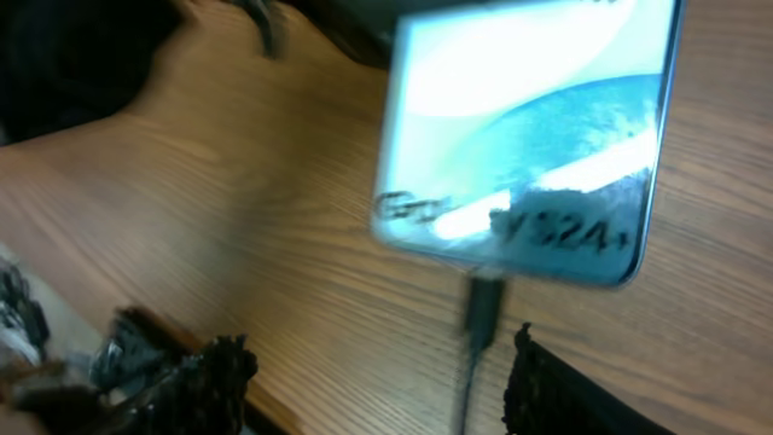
Before approaching the phone @ column 529, row 86, the arm must first move 42 millimetres to the right and 58 millimetres up.
The forward offset of the phone @ column 529, row 86 from the gripper's fingertips along the tool axis is 46 millimetres.
